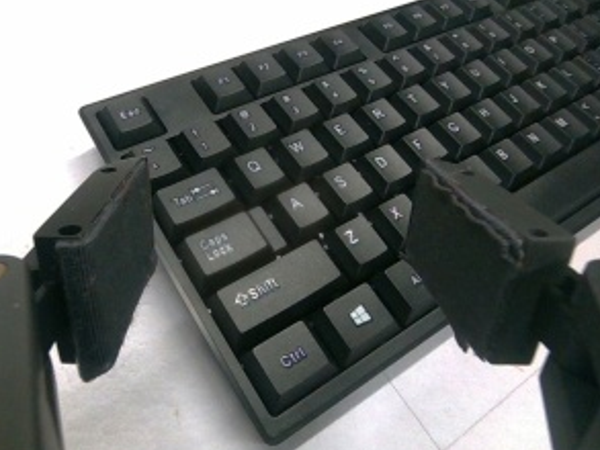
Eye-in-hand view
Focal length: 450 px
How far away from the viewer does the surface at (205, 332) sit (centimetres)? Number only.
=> 12.1
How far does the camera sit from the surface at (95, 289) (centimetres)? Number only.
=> 7.3
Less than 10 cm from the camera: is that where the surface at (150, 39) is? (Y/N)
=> N
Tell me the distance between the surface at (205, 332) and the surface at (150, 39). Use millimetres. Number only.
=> 147
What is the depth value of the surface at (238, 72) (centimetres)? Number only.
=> 17.5
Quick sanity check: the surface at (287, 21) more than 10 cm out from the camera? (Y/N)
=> Y
